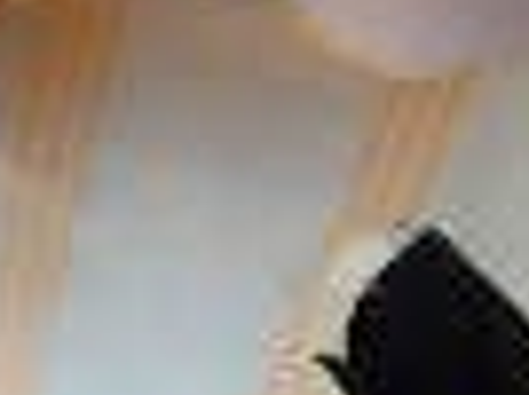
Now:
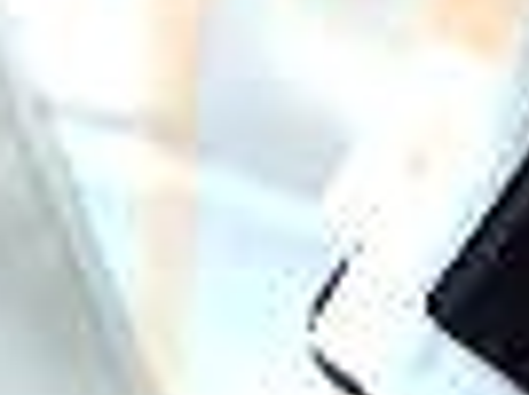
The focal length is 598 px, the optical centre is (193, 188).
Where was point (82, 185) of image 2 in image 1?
out of view
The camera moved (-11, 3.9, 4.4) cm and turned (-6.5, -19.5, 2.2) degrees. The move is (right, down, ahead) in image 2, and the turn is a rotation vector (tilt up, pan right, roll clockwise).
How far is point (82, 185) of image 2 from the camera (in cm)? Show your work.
In image 1: out of view, so can't triangulate
Estimated depth ≈ 17.8 cm
